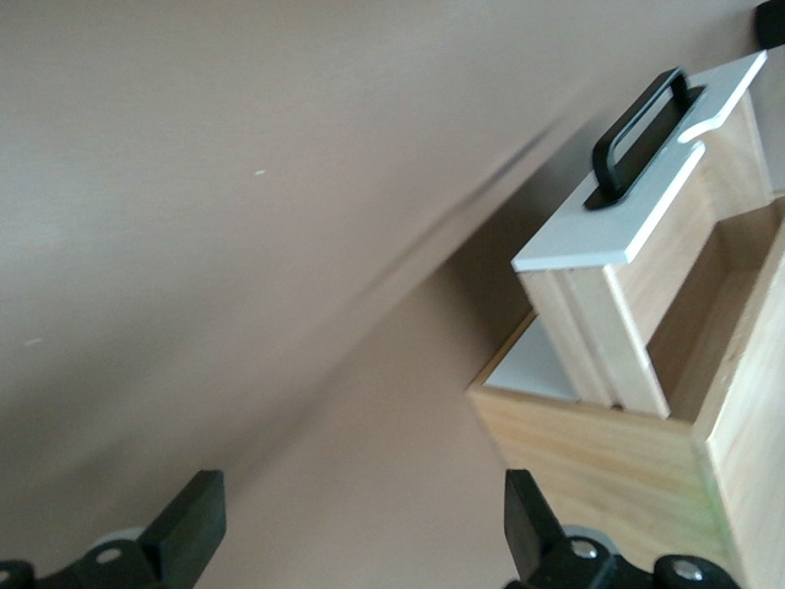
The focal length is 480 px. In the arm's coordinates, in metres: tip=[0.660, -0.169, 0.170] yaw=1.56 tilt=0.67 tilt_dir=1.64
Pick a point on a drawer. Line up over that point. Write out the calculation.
Drawer: at (639, 233)
Spot straight below the gripper: (208, 391)
Gap right in the image ≈ 0.187 m
Gap up in the image ≈ 0.093 m
Image right, in the arm's axes = (cos(yaw), sin(yaw)) = (cos(1.56), sin(1.56)) = (0.011, 1.000)
Image up, in the arm's axes = (-sin(yaw), cos(yaw)) = (-1.000, 0.011)
Move = gap right · image right + gap up · image up = 0.187 · (0.011, 1.000) + 0.093 · (-1.000, 0.011) = (-0.091, 0.188) m
Target = tip + move = (0.660, -0.169) + (-0.091, 0.188) = (0.569, 0.019) m
Distance to move = √((-0.091)² + 0.188²) = 0.209 m
Lined up before moving (within 0.02 m)? 0.209 ≥ 0.02, so no
